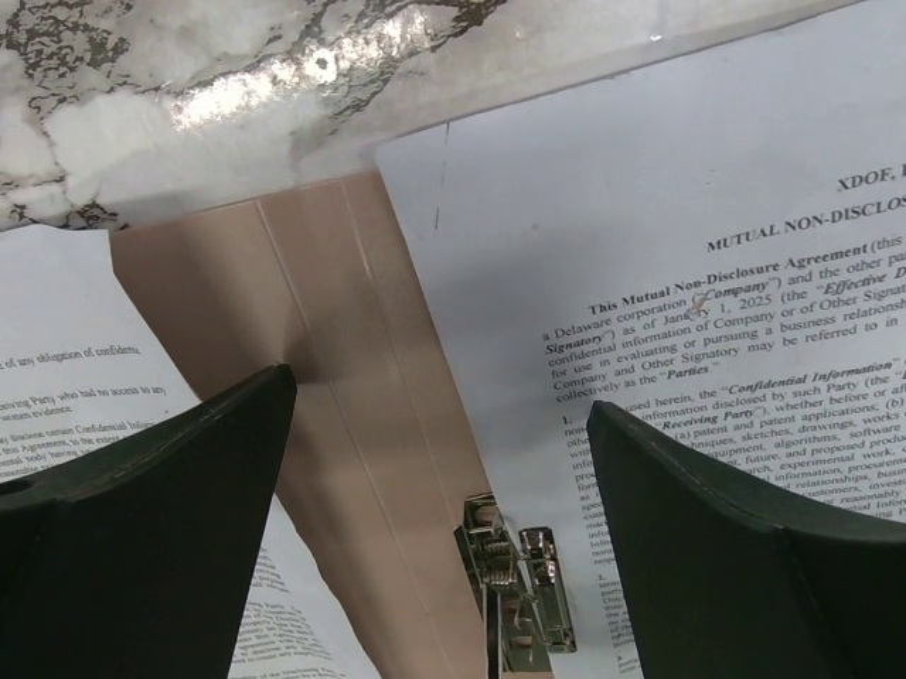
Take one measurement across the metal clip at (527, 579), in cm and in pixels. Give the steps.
True size ≈ 3.1 cm
Edges: (473, 592), (561, 572)
Apparent size = √((561 − 473)² + (592 − 572)²) = 90 px
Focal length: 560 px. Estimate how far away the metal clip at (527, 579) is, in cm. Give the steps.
Distance = focal length × true size ÷ apparent size = 560 × 3.1 ÷ 90 = 19.3 cm
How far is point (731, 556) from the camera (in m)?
0.073
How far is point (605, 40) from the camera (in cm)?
11.1
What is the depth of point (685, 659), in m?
0.088
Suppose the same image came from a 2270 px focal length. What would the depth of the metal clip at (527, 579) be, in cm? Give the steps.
Distance = focal length × true size ÷ apparent size = 2270 × 3.1 ÷ 90 = 78.2 cm
